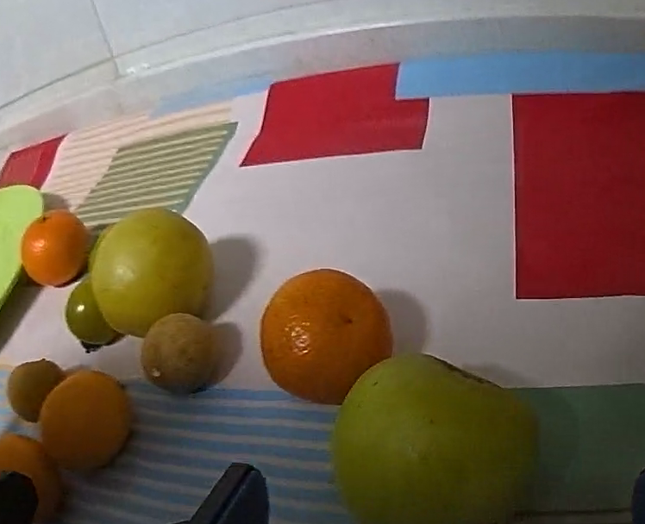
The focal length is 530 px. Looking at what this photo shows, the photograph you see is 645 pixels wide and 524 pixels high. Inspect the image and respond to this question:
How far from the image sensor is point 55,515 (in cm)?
16.5

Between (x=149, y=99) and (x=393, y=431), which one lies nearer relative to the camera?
(x=393, y=431)

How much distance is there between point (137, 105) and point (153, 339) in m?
0.282

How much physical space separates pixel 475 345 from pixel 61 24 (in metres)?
0.416

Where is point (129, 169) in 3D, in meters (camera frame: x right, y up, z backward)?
(-0.135, 0.065, -0.348)

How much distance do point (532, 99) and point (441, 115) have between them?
52 mm

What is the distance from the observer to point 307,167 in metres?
0.281

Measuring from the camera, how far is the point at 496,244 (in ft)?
0.660

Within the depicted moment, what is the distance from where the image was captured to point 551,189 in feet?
0.707

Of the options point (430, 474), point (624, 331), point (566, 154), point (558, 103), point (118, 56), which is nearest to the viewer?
point (430, 474)

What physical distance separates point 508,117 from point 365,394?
20.3cm

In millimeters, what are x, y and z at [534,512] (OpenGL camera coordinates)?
(54, -67, -121)

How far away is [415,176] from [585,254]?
94 millimetres

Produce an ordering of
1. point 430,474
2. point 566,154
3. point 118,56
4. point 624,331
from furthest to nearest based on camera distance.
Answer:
point 118,56 → point 566,154 → point 624,331 → point 430,474

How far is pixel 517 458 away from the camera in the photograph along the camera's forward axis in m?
0.102

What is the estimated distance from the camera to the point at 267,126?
0.322 meters

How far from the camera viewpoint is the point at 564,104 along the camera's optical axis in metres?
0.258

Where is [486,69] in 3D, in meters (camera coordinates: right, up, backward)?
(0.092, 0.118, -0.293)

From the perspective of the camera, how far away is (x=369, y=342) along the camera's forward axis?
0.497 ft

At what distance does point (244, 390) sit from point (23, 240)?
17.3cm

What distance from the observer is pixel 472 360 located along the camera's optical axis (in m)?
0.164

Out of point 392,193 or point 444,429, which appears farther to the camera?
point 392,193

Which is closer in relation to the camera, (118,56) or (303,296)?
(303,296)
